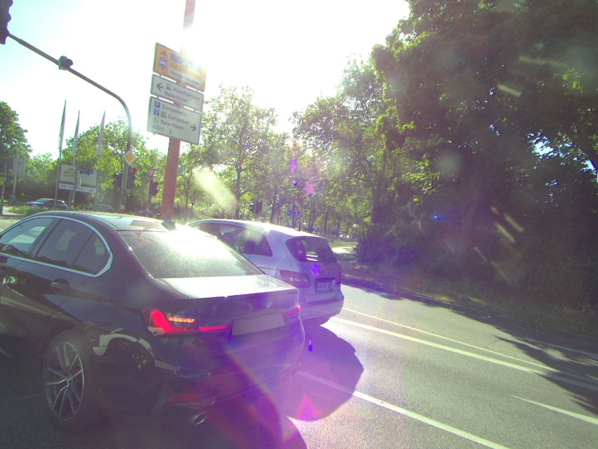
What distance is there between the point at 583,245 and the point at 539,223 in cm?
254

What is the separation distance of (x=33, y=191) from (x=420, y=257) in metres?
65.6

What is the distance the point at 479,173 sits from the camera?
12.1 m

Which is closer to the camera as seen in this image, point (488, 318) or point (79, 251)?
point (79, 251)

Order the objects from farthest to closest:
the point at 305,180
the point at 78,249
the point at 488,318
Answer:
the point at 305,180
the point at 488,318
the point at 78,249

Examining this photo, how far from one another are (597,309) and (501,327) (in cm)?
388

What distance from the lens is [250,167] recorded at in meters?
34.9

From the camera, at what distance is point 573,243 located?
42.8 feet

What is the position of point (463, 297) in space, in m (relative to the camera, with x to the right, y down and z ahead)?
(5.25, 2.23, 11.71)

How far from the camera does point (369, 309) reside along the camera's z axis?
8760 mm

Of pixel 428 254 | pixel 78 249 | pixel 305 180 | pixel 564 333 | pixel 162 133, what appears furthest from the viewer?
pixel 305 180

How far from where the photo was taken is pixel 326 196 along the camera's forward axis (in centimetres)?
3035

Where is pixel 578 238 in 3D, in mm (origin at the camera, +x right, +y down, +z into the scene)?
(10253, 495, 13543)

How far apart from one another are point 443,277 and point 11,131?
62894mm

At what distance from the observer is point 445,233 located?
681 inches

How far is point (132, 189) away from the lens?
13.7 metres

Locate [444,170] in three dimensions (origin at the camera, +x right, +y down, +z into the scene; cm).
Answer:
(465, -168, 1187)

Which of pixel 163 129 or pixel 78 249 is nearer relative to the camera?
pixel 78 249

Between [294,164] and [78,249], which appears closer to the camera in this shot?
[78,249]

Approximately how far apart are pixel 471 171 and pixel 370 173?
17866mm

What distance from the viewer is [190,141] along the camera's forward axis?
13.6 metres

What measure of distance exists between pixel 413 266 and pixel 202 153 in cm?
2721

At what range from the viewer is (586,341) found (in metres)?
8.38
